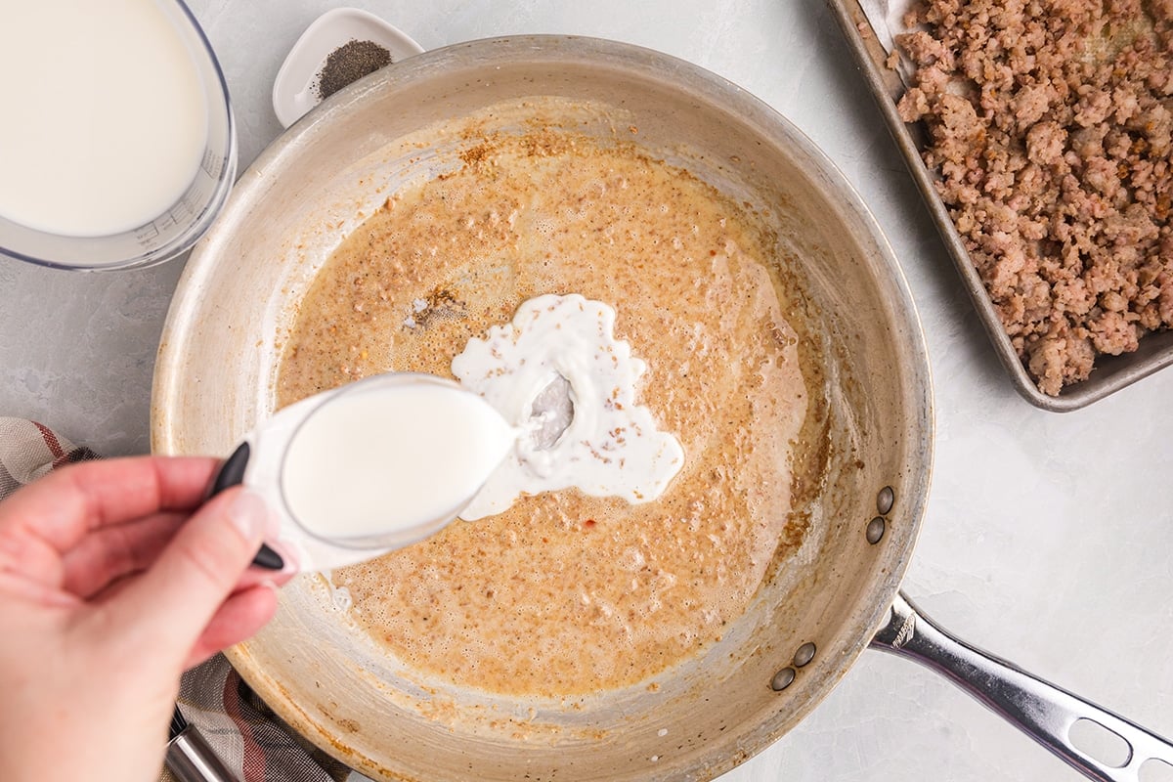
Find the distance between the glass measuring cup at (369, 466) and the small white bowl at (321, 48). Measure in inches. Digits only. 8
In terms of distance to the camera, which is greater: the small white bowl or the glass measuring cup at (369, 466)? small white bowl
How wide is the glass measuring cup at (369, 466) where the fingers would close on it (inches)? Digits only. 2
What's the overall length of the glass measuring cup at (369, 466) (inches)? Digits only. 4
